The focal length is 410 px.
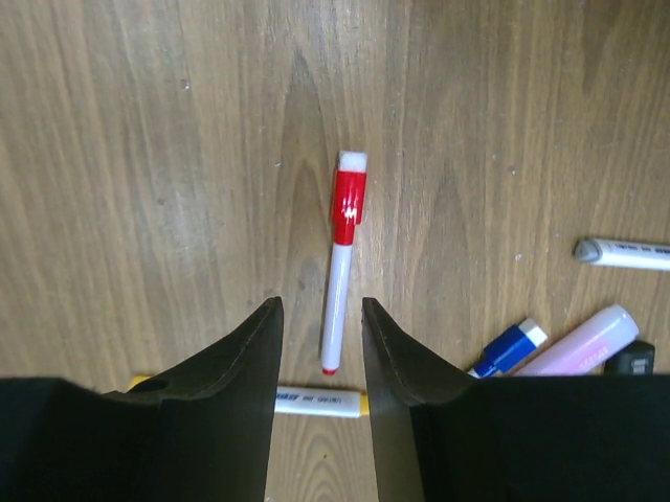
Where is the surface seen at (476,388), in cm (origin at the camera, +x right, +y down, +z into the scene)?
(1.3, 1.3, 3.8)

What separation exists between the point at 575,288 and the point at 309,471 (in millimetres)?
182

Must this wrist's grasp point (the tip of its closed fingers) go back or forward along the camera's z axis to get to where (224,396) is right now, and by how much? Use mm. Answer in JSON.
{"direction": "back", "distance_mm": 76}

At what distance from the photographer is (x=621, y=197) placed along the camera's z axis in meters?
0.205

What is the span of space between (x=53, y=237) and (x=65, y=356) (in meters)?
0.060

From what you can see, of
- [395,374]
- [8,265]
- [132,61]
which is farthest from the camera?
[8,265]

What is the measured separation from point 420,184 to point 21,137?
169 millimetres

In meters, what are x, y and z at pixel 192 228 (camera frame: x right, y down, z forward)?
(-0.066, -0.011, 0.185)

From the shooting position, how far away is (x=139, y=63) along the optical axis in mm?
161

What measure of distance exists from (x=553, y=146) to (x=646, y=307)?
115 millimetres

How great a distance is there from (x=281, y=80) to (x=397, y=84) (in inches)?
1.93

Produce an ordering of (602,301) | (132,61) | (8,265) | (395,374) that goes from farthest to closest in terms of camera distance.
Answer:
(602,301) → (8,265) → (132,61) → (395,374)

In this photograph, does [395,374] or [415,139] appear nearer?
[395,374]

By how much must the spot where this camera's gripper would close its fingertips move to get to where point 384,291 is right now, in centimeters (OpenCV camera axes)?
(3.0, -0.1, 5.8)

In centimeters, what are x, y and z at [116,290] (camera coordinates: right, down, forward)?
(-10.3, 1.7, 19.0)

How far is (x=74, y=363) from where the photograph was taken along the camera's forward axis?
200 millimetres

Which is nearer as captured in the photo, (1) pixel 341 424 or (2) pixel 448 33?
(2) pixel 448 33

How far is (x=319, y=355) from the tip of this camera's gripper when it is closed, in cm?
7.4

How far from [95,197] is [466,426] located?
184 millimetres

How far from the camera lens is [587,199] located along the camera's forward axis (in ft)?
0.666

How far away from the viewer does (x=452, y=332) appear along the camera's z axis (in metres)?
0.219

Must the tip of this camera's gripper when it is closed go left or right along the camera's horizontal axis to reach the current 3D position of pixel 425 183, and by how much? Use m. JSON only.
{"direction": "right", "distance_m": 0.047}

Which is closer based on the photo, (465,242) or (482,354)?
(465,242)

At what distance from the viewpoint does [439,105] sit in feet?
0.589

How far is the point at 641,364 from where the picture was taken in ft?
0.750

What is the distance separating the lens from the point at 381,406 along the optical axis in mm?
87

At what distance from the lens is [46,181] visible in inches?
6.74
